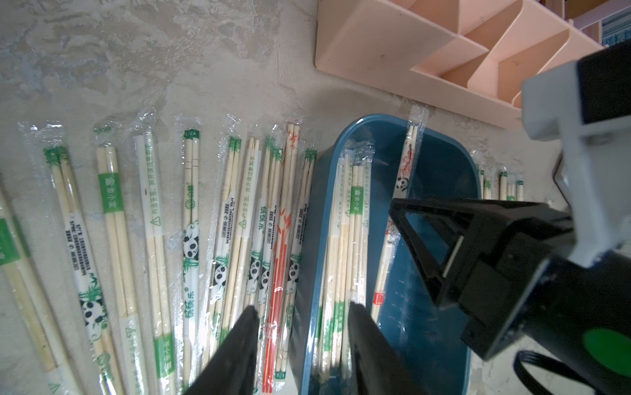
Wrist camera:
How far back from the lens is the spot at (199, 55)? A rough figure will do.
Around 0.19 meters.
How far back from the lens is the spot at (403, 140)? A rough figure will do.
Around 0.20 meters.
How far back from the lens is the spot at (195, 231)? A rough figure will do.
Around 0.18 meters.
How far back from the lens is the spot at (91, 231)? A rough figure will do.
Around 0.16 meters.
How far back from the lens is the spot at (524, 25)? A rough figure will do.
Around 0.22 meters.
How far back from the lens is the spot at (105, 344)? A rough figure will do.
Around 0.16 meters.
